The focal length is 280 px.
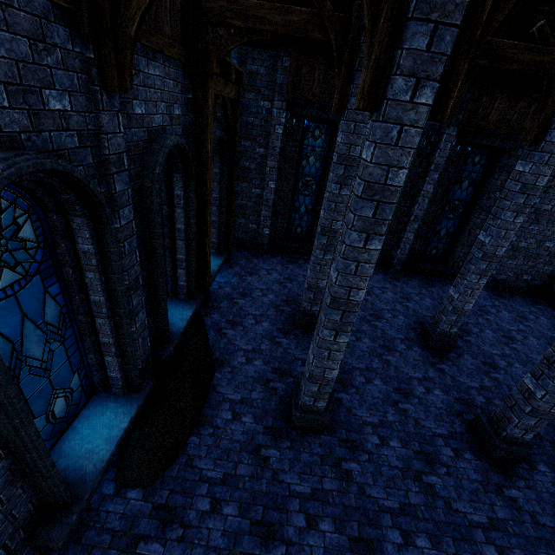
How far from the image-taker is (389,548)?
4.16m

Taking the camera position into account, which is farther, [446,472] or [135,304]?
[446,472]

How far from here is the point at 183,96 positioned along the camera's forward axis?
5.50 meters

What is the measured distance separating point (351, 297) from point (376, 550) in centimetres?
379

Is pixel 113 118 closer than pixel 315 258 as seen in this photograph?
Yes

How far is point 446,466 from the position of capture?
533 centimetres

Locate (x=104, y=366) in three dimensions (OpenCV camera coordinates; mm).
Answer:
(-2956, 1519, 4742)

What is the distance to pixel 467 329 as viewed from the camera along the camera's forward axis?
937cm

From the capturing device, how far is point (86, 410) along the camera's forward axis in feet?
15.1

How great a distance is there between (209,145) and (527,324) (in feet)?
40.5

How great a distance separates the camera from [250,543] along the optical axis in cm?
399

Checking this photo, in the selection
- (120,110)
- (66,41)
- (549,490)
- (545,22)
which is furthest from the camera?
(549,490)

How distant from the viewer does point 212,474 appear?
4664 millimetres

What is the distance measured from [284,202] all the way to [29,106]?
9.49 m

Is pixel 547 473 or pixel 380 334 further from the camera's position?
pixel 380 334

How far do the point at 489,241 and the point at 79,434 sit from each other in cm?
903

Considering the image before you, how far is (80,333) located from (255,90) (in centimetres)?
924

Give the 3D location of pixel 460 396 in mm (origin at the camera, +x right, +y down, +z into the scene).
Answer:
(4502, 2941, 6844)

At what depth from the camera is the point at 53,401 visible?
3.90 metres

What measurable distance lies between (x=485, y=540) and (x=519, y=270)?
1122cm

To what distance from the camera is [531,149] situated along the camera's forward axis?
228 inches

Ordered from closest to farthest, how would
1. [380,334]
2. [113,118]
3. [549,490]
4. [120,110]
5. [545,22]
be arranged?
[113,118], [120,110], [545,22], [549,490], [380,334]

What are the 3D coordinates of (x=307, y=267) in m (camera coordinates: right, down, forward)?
(1.26, -0.42, 11.69)
